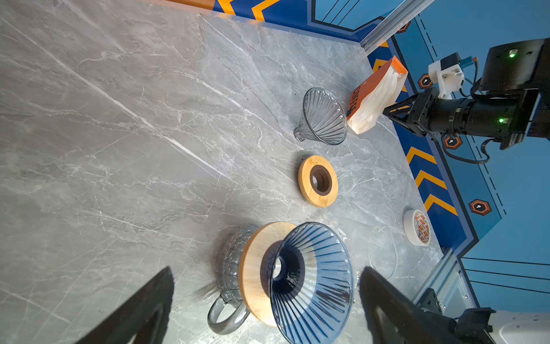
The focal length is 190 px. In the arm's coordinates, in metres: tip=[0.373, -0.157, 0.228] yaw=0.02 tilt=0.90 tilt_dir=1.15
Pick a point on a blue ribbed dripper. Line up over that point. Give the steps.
Blue ribbed dripper: pixel (312, 280)
Where the gripper would land: (193, 252)
Error right in the image ≈ 0.113 m
Error up in the image ≈ -0.025 m
Image right, in the arm's axes = (cos(yaw), sin(yaw)) = (cos(0.02), sin(0.02)) = (1.000, 0.020)
Image up, in the arm's axes = (-sin(yaw), cos(yaw)) = (-0.020, 1.000)
Move = error right × image right + error up × image up = 0.113 × (1.000, 0.020) + (-0.025) × (-0.020, 1.000) = (0.114, -0.023) m
Goal = tip + move = (0.373, -0.157) + (0.114, -0.023) = (0.487, -0.180) m
Distance to move = √(0.114² + (-0.023)²) = 0.116 m
Lined up before the move (within 0.02 m)? 0.116 ≥ 0.02, so no
